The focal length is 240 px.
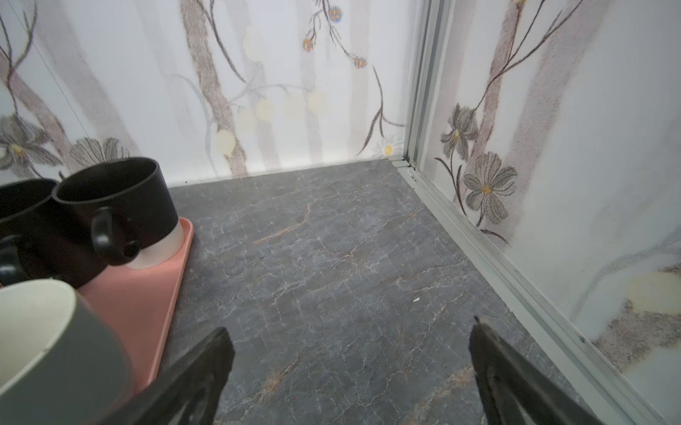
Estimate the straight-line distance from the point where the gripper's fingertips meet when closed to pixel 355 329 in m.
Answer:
0.160

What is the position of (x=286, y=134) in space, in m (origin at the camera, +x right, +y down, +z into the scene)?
(-0.128, -0.133, 0.489)

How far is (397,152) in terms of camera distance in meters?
0.576

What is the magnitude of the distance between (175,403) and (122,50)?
1.636ft

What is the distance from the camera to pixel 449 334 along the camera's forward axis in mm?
237

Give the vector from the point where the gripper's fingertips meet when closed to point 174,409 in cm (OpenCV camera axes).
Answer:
(-4.4, -0.1, -3.3)

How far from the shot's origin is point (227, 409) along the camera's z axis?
0.191 m

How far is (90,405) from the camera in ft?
0.494

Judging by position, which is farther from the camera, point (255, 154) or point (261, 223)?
point (255, 154)

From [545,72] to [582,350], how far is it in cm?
29.1

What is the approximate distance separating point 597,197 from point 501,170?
0.383ft

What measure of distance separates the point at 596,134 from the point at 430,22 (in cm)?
32.0

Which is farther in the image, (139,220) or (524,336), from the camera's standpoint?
(139,220)

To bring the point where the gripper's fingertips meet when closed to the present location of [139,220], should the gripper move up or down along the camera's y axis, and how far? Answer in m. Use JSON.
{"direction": "up", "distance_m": 0.034}

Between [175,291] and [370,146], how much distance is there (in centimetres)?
43.2

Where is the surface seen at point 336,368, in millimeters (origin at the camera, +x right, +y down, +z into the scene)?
(-12, 137, 214)

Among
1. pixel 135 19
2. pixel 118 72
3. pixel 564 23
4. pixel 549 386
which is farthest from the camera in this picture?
pixel 118 72

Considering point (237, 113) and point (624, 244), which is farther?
point (237, 113)

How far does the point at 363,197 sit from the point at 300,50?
0.878ft

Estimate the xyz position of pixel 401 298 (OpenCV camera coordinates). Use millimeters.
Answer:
(57, 98, 266)

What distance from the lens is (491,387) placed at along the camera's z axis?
0.285 feet

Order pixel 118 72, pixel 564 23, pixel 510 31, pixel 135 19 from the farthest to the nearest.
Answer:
pixel 118 72 → pixel 135 19 → pixel 510 31 → pixel 564 23

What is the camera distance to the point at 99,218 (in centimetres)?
22.4

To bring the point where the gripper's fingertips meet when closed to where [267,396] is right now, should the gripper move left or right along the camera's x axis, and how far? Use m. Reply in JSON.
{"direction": "left", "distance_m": 0.067}

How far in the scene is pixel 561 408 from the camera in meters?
0.065

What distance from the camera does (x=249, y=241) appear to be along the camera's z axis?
32.9 centimetres

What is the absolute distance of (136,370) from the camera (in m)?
0.207
